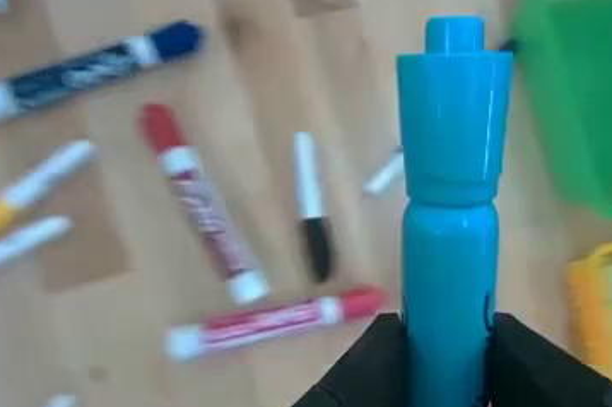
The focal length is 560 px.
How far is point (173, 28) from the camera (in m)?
0.303
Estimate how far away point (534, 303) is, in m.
0.363
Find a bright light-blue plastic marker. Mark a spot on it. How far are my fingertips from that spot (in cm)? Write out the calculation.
Where the fingertips would meet: at (445, 332), depth ~ 10.9 cm
Bright light-blue plastic marker: at (452, 199), depth ~ 9.0 cm
Ahead = object depth - fingertip depth = 9.0 - 10.9 = -1.9 cm
Right of the fingertips ~ -0.1 cm
Down from the fingertips ~ -2.5 cm
Distance = sqrt(ahead**2 + right**2 + down**2) = sqrt((-1.9)**2 + (-0.1)**2 + (-2.5)**2) = 3.1 cm
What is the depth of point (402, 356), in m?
0.093
